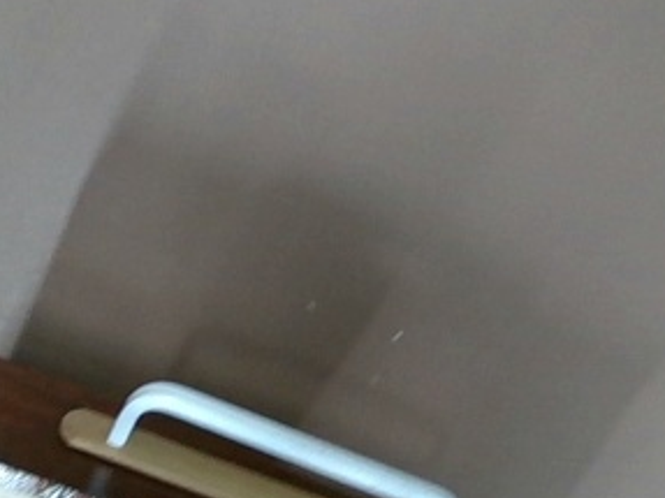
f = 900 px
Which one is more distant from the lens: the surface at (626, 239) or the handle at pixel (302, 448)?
the surface at (626, 239)
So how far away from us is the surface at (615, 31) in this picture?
46.8 centimeters
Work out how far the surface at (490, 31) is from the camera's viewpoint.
46.9 centimeters
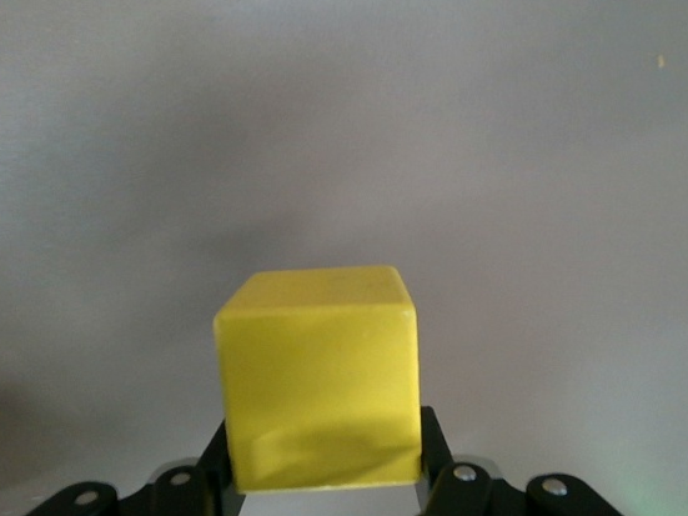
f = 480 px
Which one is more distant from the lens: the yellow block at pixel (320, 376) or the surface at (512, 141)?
the surface at (512, 141)
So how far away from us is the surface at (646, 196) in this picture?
31.3 centimeters
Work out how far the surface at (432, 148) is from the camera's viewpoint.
29.1 centimeters
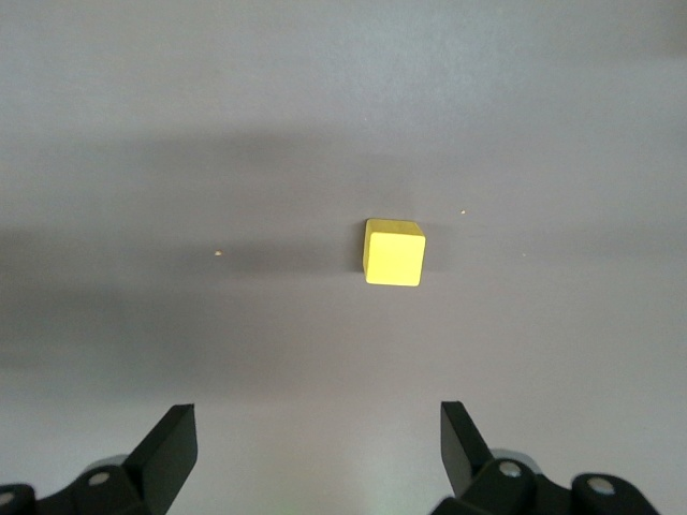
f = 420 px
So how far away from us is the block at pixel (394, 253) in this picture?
38.0 centimeters
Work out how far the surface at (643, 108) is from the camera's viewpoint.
37.9 centimeters
